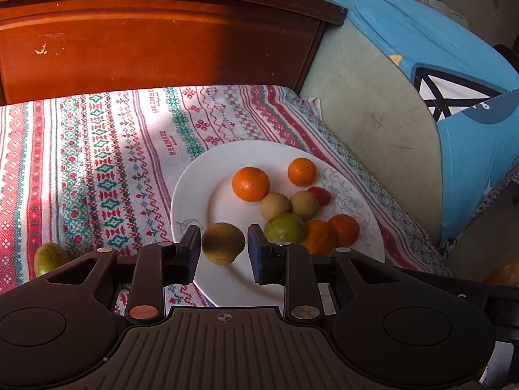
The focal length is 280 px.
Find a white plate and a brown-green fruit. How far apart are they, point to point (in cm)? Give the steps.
White plate: pixel (205, 199), depth ≈ 23.3 cm
Brown-green fruit: pixel (275, 204), depth ≈ 22.7 cm
Gap in the image plane ≈ 5.9 cm
Depth gap = 23.3 - 22.7 = 0.6 cm
Distance = sqrt(gap in the image plane^2 + depth gap^2) = sqrt(5.9^2 + 0.6^2) = 5.9 cm
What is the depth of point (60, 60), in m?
0.26
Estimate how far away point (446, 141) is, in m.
0.23
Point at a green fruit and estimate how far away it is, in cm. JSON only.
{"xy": [51, 256], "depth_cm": 14.9}
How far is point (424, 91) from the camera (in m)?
0.25
